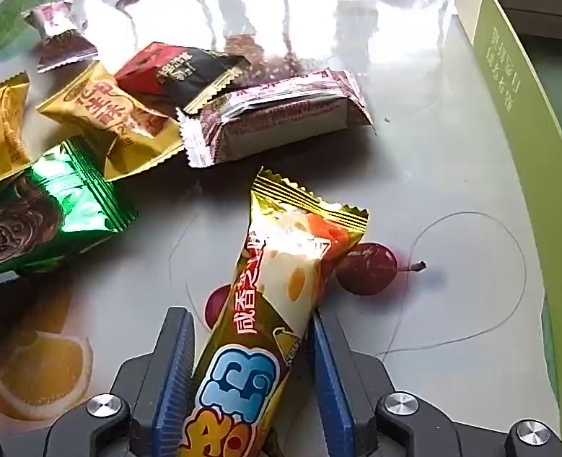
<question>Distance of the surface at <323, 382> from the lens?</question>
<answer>about 9.8 cm</answer>
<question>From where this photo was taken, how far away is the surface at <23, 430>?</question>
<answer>about 11.8 cm</answer>
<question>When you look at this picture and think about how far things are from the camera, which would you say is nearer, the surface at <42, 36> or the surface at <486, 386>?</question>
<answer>the surface at <486, 386></answer>
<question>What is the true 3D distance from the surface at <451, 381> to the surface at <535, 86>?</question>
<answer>about 9.9 cm</answer>
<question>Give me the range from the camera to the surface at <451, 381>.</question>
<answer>about 12.0 cm</answer>
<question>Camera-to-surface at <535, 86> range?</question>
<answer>about 12.7 cm</answer>
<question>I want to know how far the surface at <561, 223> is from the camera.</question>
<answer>about 11.7 cm</answer>
